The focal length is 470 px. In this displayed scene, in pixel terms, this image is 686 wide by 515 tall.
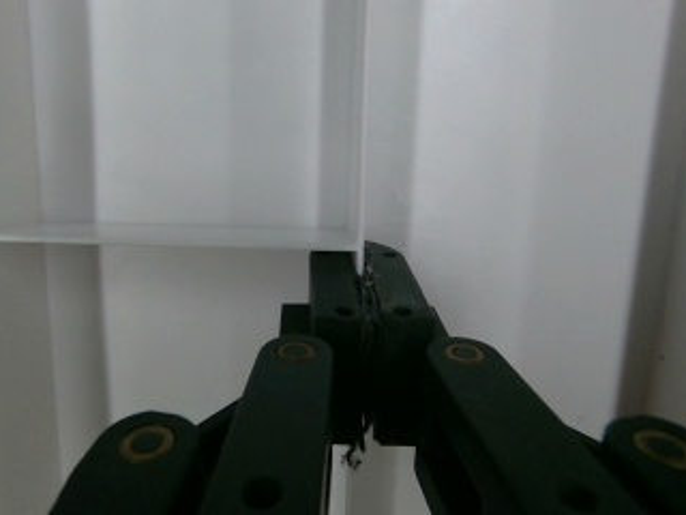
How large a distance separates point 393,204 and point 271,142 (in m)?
0.044

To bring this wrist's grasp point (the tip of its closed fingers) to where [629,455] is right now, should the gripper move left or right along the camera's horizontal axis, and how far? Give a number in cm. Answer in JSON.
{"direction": "right", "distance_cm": 3.3}

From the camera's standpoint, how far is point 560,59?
145 mm

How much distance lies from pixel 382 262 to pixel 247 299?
0.063m

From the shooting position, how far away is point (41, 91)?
0.146 meters

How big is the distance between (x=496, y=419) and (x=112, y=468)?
4.7 centimetres

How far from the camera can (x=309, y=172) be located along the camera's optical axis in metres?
0.148

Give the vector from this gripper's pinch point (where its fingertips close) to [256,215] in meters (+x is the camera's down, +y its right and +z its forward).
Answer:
(-0.020, -0.031, 0.036)

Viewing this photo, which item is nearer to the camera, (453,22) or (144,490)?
(144,490)

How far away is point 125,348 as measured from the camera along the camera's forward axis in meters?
0.156

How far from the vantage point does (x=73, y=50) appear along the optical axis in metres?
0.145

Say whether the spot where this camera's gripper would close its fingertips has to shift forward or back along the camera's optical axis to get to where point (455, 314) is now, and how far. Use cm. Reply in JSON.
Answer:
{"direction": "forward", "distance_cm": 4.4}

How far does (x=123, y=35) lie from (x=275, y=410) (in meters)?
0.140

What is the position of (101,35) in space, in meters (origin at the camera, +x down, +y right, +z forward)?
(-0.072, -0.079, 0.145)

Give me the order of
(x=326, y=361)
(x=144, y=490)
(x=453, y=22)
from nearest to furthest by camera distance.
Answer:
1. (x=144, y=490)
2. (x=326, y=361)
3. (x=453, y=22)

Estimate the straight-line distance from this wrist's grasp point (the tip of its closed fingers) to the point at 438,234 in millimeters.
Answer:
50

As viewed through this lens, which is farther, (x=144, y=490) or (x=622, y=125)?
(x=622, y=125)

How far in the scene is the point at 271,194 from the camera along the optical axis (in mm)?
148

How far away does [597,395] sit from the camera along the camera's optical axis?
0.161 meters

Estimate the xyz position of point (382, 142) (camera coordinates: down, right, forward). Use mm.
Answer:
(-36, 12, 148)

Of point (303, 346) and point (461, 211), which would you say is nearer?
point (303, 346)

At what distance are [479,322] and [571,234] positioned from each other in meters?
0.040

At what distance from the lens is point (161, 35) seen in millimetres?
145

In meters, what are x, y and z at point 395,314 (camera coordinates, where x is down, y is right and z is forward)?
(0.010, 0.009, 0.083)

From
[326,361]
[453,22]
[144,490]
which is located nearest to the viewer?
[144,490]

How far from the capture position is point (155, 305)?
15.3cm

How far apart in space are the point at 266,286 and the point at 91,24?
0.337ft
